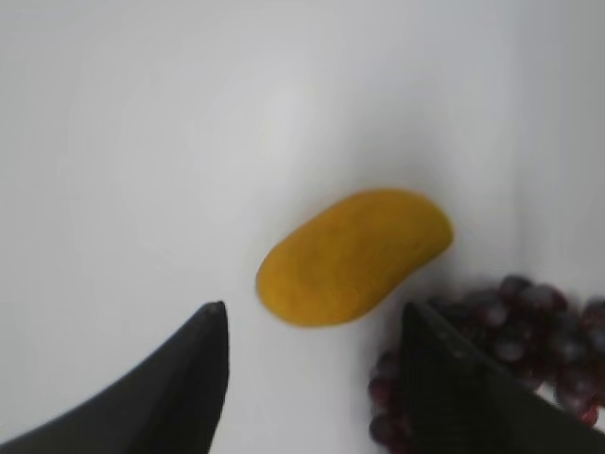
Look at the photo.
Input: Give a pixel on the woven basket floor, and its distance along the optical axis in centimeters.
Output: Can't see any woven basket floor
Input: distance from the spot at (77, 367) to the spot at (368, 404)? Round it.
Output: About 22 centimeters
Input: At what distance from the camera does the pale-yellow oblong fruit appear? Round it.
Output: About 27 centimeters
